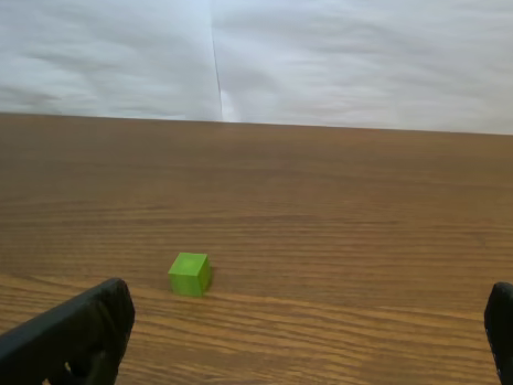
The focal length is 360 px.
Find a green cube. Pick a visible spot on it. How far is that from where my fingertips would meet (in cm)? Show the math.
Where the fingertips would meet: at (310, 297), depth ≈ 9.8 cm
Green cube: at (191, 274), depth ≈ 30.5 cm
Ahead = object depth − fingertip depth = 30.5 − 9.8 = 20.7 cm
Right of the fingertips ≈ -10.0 cm
Down from the fingertips ≈ 4.2 cm
Straight-line distance = √(ahead² + right² + down²) = √(20.7² + (-10.0)² + 4.2²) = 23.4 cm
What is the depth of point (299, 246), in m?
0.373
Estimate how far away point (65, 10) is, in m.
0.579
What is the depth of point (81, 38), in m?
0.600
